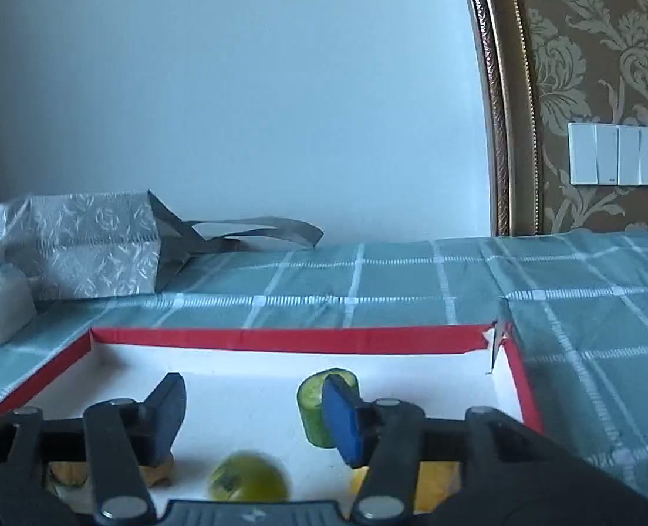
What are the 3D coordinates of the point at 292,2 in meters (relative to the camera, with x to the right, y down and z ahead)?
(-0.034, -0.411, 0.601)

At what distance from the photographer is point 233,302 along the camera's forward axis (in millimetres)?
423

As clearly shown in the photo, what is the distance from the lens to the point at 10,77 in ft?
2.262

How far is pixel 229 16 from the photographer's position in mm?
620

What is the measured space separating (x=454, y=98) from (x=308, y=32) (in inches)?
9.61

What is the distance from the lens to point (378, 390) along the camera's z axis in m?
0.264

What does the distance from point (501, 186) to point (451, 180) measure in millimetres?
105

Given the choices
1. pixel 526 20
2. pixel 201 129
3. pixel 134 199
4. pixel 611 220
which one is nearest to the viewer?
pixel 134 199

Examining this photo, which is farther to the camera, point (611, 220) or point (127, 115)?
point (127, 115)

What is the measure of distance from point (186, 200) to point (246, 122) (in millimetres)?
176

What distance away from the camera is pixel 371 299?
15.89 inches

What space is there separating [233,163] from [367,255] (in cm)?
31.5

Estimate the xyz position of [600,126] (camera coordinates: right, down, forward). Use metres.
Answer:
(0.414, -0.198, 0.525)

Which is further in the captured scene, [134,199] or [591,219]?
[591,219]

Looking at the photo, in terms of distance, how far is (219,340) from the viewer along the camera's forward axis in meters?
0.304

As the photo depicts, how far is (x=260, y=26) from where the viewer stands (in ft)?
2.038

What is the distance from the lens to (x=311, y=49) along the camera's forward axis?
625 mm

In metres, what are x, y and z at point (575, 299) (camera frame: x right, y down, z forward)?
(0.235, 0.031, 0.356)

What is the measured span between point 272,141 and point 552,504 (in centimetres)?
68.1

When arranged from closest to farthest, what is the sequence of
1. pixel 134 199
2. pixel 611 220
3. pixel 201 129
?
pixel 134 199 → pixel 611 220 → pixel 201 129

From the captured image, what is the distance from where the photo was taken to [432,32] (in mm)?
587

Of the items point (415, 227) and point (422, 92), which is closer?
point (422, 92)

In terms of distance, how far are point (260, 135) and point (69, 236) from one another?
35.1cm
